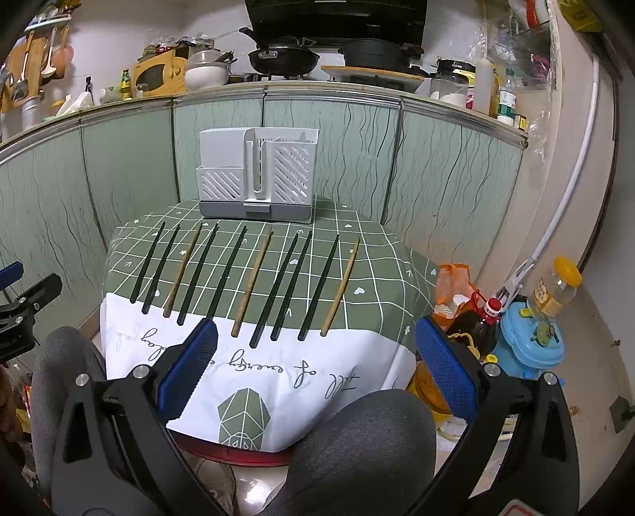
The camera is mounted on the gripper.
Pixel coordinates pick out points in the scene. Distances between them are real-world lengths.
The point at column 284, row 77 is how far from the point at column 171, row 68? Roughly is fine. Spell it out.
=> Sixty-one centimetres.
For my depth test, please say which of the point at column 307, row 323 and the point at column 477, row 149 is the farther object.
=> The point at column 477, row 149.
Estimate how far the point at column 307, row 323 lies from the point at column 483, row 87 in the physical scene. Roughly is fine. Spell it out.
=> Eighty-nine centimetres.
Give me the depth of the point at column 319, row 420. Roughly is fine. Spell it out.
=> Twenty-one centimetres.
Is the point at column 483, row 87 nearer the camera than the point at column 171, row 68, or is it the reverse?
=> The point at column 483, row 87.
